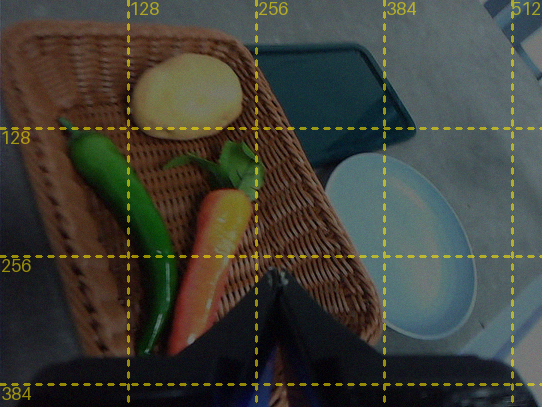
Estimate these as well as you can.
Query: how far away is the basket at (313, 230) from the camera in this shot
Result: 12.4 inches
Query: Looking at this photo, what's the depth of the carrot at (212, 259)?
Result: 10.5 inches
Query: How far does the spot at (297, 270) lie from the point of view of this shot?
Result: 12.7 inches
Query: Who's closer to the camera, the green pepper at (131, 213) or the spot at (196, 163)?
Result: the green pepper at (131, 213)
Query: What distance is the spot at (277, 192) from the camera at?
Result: 13.1 inches
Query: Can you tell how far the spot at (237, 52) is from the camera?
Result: 13.8 inches
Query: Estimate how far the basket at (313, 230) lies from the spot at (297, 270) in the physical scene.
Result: 1.5 inches
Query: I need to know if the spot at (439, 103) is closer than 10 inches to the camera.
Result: no
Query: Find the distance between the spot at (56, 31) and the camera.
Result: 10.6 inches
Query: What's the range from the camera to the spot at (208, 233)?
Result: 10.7 inches
